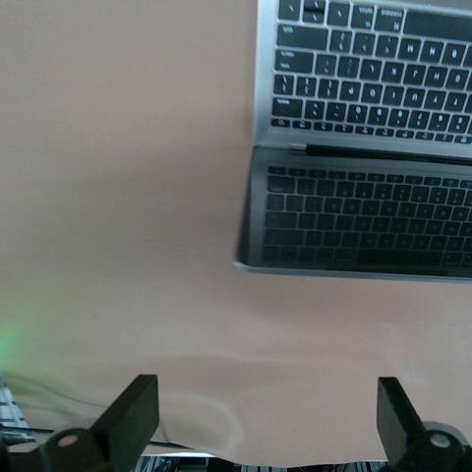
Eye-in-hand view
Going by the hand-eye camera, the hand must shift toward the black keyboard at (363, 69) up.
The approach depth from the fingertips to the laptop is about 19 centimeters.
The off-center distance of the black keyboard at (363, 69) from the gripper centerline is 7 centimeters right.
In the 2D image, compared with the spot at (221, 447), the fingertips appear higher.
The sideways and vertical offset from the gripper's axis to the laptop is 12 centimeters right and 15 centimeters up.
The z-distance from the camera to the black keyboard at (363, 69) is 31 centimeters.
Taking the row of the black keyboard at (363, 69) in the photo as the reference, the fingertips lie below it.
